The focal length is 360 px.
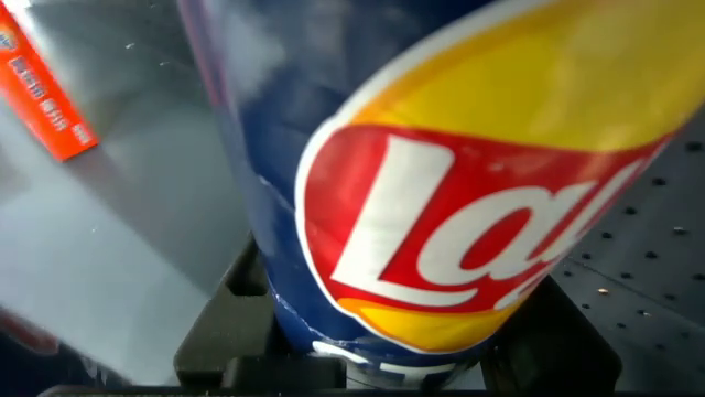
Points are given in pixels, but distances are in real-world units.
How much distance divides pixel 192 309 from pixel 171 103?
299 millimetres

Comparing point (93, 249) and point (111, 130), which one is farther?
point (111, 130)

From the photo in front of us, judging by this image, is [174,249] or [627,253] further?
[174,249]

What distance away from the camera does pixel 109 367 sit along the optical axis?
27.0 centimetres

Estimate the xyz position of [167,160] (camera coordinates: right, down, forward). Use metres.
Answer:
(-0.221, -0.045, 0.434)

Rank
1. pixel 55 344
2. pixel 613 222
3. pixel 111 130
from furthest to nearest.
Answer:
pixel 111 130, pixel 55 344, pixel 613 222

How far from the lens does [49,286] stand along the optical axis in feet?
1.040

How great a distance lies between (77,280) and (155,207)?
9.6 cm

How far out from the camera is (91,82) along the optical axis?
0.504 metres

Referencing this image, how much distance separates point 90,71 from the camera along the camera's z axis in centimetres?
51.2

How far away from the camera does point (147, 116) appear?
1.552ft

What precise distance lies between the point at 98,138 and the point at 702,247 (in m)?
0.585

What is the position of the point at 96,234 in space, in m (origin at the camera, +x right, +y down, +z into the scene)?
(-0.255, 0.037, 0.359)

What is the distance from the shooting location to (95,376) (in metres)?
0.260

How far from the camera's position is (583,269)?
25.6 centimetres

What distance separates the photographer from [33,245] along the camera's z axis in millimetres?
349

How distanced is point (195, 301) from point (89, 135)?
0.858 ft

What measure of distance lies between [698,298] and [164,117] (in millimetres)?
547

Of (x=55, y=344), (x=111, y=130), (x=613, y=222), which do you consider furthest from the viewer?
(x=111, y=130)

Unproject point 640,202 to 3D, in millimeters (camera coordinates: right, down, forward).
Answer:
(166, 3, 204)

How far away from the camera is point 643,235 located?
8.47 inches

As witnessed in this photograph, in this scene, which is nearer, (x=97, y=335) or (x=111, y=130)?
(x=97, y=335)

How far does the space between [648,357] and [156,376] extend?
36.1cm
